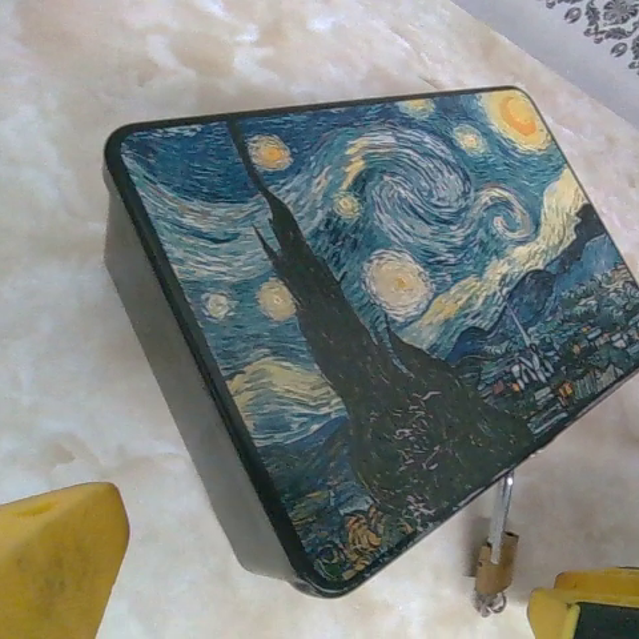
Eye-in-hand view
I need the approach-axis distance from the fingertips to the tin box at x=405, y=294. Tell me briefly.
Looks like 13.3 cm.
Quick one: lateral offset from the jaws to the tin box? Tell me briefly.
0.8 cm right, approximately.
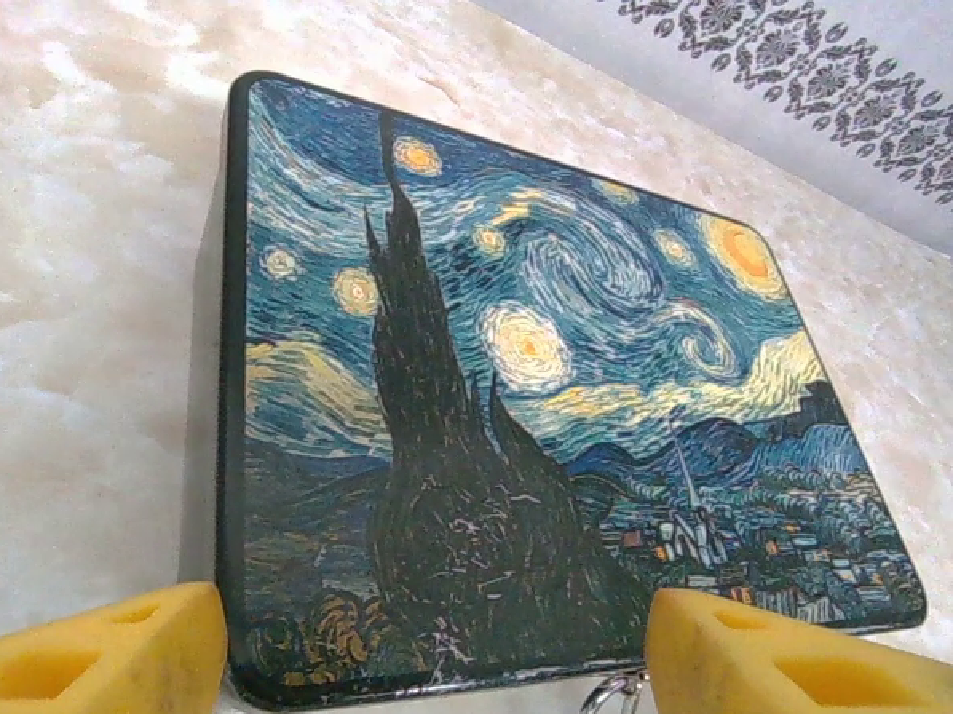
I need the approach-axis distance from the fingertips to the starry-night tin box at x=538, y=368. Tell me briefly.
Looks like 10.1 cm.
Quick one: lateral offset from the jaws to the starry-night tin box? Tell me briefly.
3.0 cm right, approximately.
